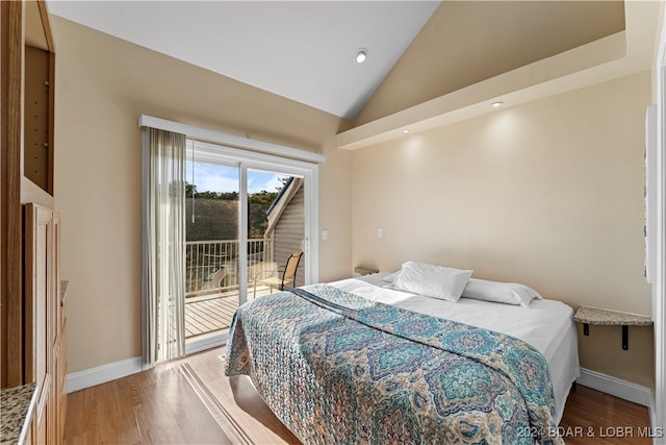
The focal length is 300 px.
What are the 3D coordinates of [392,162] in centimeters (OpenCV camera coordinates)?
(78, -79, 385)

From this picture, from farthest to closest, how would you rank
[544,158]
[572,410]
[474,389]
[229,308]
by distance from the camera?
[229,308] > [544,158] > [572,410] > [474,389]

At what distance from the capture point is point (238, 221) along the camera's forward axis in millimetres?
3281

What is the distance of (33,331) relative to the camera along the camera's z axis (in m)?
0.78

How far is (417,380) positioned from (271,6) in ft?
10.3

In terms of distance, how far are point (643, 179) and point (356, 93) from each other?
3.01 m

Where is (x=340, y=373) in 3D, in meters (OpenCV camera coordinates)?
(0.04, 0.72, 1.42)

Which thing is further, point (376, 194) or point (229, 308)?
point (376, 194)

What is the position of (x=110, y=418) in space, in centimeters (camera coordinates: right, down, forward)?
(-150, 132, 200)

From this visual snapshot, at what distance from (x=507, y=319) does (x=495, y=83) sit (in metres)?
1.98

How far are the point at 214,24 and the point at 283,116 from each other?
1152mm

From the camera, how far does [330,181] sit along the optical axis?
13.6 feet

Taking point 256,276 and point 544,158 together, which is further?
point 256,276

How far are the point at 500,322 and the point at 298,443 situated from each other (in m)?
1.46

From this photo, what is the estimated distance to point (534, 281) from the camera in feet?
8.77

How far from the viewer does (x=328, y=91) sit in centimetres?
373

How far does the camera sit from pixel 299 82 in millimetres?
3482

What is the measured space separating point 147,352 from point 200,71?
269cm

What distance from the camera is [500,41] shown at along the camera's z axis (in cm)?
284

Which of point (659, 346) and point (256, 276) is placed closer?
point (659, 346)

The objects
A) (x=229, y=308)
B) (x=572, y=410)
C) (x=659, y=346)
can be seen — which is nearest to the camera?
(x=659, y=346)

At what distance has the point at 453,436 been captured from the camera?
1023mm

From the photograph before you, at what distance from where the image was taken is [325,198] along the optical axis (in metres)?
4.08
